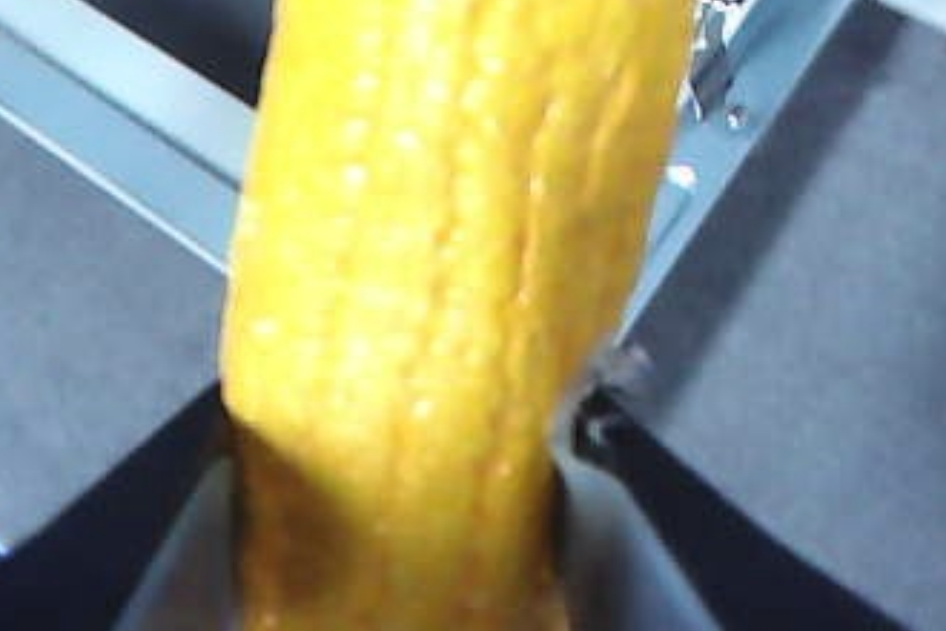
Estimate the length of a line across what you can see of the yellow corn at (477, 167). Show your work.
Real size ≈ 3.7 cm
Endpoints: (256, 123), (656, 203)
Size in the image = √((656 − 256)² + (203 − 123)²) = 408 px
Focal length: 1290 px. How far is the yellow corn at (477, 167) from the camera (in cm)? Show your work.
Distance from the camera = focal length × real size ÷ size in the image = 1290 × 3.7 ÷ 408 = 11.7 cm
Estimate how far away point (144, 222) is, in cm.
41.0
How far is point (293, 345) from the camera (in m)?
0.114
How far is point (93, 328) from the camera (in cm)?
40.1
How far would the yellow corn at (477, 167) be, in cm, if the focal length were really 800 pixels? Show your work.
Distance from the camera = focal length × real size ÷ size in the image = 800 × 3.7 ÷ 408 = 7.3 cm
